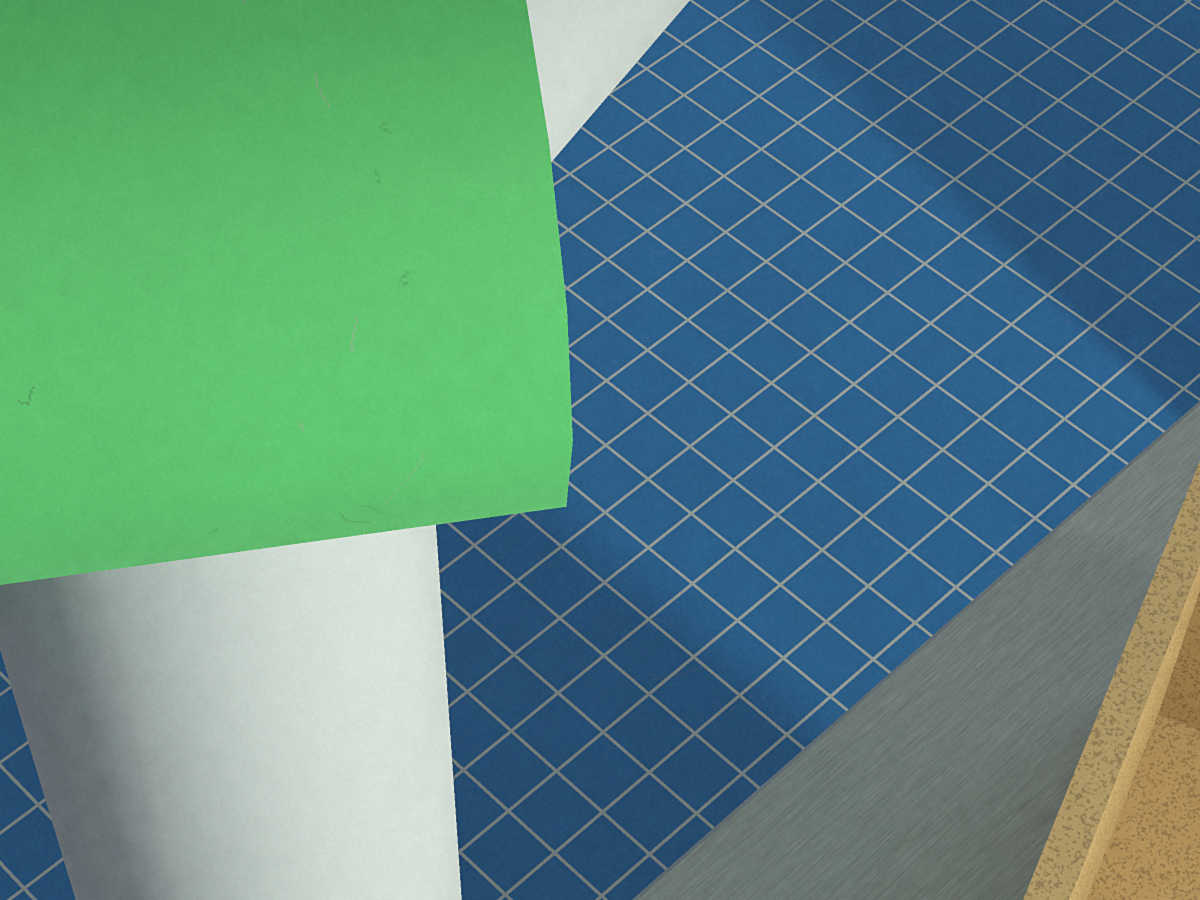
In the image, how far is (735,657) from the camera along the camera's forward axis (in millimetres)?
1681

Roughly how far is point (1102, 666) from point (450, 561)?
89.5 cm

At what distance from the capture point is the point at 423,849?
435 mm

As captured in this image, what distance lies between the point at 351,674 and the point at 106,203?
105mm

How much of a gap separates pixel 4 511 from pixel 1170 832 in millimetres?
595

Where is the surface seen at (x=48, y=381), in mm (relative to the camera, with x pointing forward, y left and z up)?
(299, 65, 8)

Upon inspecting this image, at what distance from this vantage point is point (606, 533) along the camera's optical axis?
1.744m

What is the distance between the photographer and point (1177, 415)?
71.45 inches

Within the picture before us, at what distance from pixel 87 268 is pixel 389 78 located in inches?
1.65

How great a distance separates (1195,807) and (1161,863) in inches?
1.00

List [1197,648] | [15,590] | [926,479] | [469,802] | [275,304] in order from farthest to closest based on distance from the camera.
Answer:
1. [926,479]
2. [469,802]
3. [1197,648]
4. [15,590]
5. [275,304]

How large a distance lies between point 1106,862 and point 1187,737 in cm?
5.8

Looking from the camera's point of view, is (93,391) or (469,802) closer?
(93,391)

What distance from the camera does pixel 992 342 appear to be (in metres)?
1.856

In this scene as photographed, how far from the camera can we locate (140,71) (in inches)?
11.76

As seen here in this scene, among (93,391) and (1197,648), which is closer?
(93,391)

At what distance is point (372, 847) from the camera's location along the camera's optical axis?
416 mm

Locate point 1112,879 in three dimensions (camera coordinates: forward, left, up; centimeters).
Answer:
(82.1, -16.6, -13.9)

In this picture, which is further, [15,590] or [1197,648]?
[1197,648]

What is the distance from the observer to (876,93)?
2018 mm

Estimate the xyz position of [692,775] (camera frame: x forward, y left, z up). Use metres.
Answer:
(1.624, -0.059, -0.208)

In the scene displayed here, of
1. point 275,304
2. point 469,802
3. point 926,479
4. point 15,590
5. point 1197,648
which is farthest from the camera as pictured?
point 926,479

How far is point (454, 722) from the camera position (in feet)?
5.404
